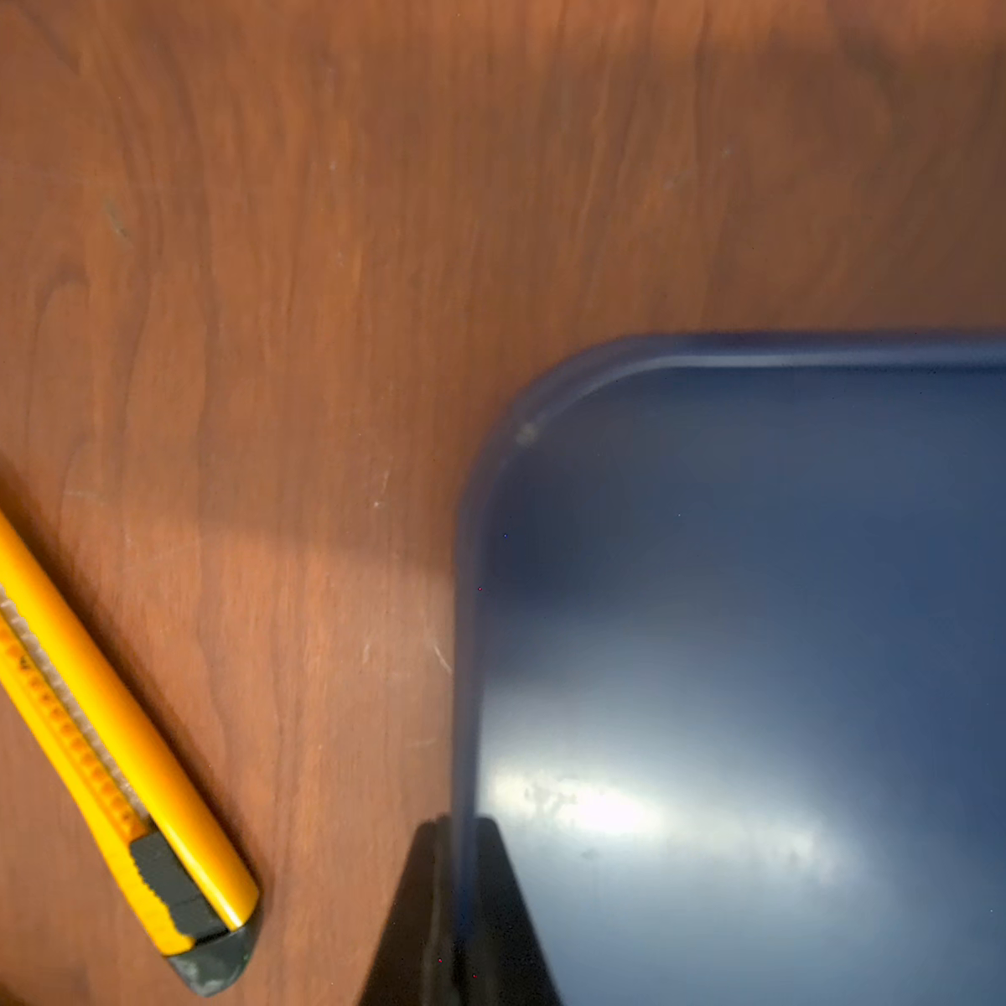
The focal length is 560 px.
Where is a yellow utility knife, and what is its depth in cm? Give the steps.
Position in the image: (167, 850)
Edges: (43, 750), (132, 695)
Apparent span = √((132 - 43)² + (750 - 695)²) = 105 px
True span ≈ 2.7 cm
Depth = focal length × true span / apparent span = 560 × 2.7 / 105 = 14.4 cm
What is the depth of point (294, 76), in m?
0.116
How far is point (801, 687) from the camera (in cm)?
12.8
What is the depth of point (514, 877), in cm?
7.7
